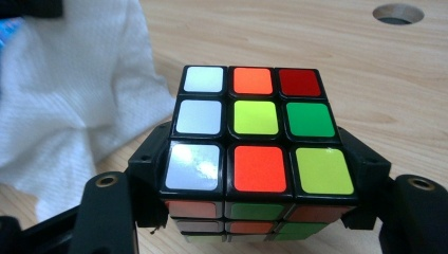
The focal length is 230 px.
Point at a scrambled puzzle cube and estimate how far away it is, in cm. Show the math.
Location: (256, 131)
Endpoints: (167, 153), (343, 153)
Size in the image = 343 - 167 = 176 px
True size ≈ 5.0 cm
Depth = focal length × true size / size in the image = 230 × 5.0 / 176 = 6.5 cm
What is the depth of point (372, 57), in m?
0.22
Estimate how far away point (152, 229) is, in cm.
15.6
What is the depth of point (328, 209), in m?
0.06
